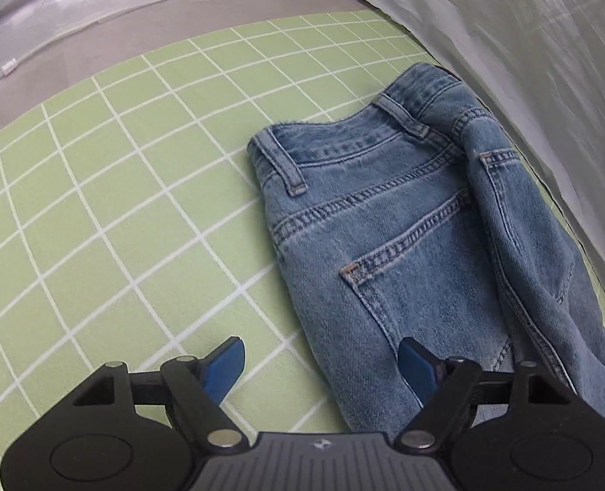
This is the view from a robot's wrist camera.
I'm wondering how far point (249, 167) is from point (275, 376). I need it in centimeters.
12.8 cm.
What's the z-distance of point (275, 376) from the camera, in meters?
0.160 m.
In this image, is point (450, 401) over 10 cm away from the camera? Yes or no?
No.
